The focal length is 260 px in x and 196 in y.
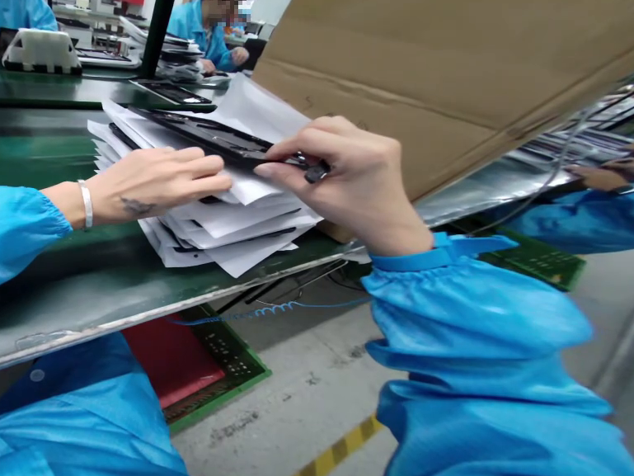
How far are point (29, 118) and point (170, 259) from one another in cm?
137.1

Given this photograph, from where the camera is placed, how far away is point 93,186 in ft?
0.56

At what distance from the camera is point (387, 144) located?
0.25 metres

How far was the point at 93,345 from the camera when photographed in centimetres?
29.9

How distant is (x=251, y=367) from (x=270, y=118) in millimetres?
815

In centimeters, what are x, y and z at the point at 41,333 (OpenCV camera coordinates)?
(-18.9, 10.5, 13.7)

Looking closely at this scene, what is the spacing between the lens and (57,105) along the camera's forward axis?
878 mm

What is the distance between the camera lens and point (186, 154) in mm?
206

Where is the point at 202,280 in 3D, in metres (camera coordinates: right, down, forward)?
(-0.102, 0.061, 0.296)

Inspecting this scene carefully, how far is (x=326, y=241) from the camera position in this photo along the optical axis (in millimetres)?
516

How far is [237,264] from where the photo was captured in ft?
1.09

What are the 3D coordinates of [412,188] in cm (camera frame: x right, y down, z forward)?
(9.2, -7.1, 43.9)

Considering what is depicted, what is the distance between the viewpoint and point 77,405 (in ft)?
0.69

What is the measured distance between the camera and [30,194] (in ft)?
0.36

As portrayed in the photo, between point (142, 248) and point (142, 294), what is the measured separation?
0.08 meters

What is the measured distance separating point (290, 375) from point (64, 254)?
3.600 ft

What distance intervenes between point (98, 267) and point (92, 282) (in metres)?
0.03
